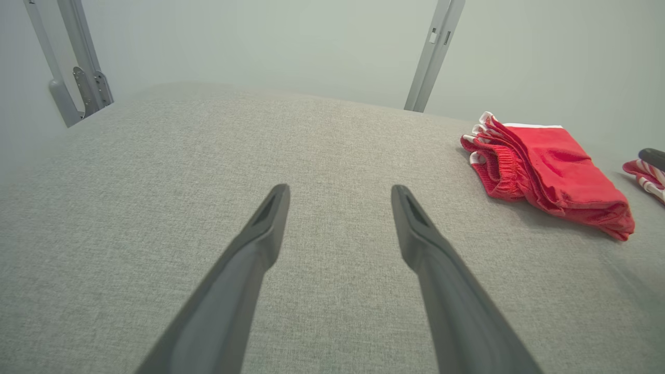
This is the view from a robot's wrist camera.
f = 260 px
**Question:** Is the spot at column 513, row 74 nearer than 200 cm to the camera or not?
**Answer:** yes

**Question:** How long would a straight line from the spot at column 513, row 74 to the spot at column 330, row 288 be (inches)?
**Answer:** 35.2 in

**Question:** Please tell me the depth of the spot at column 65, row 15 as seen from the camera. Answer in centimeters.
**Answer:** 56.7 cm

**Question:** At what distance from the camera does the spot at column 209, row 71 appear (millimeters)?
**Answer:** 694 mm

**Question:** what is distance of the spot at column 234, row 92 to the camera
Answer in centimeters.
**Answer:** 40.3 cm

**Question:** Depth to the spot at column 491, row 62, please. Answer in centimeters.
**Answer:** 73.2 cm

